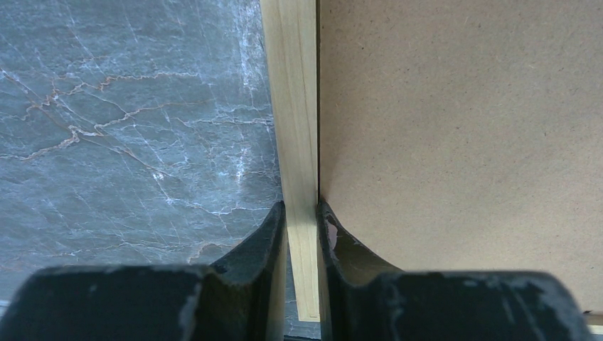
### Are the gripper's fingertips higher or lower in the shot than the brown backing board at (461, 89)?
Lower.

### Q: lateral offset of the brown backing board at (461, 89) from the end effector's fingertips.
Right 5.7 cm.

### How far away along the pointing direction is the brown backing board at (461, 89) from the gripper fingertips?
Roughly 1.0 cm.

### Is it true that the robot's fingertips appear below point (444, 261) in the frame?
No.

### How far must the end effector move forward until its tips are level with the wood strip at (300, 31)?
Roughly 1.2 cm.

